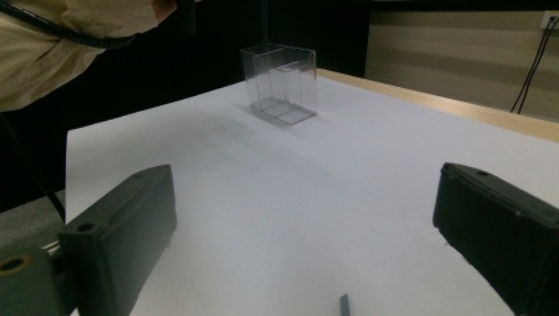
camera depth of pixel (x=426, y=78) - 147.6 cm
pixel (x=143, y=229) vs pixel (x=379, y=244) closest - pixel (x=143, y=229)
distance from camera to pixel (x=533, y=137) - 34.4 cm
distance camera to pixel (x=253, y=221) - 27.8 cm
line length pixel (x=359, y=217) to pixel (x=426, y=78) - 146.8 cm
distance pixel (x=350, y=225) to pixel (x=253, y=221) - 9.1 cm
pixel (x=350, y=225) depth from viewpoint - 26.0 cm
